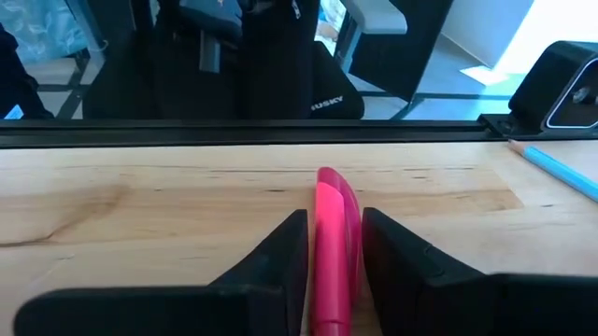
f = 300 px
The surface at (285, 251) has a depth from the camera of 0.072 metres.
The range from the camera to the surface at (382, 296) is 0.081 metres.
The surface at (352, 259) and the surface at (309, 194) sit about 0.032 metres from each other.
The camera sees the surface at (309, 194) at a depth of 0.120 metres.
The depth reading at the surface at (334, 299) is 0.085 metres.
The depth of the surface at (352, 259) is 0.098 metres.
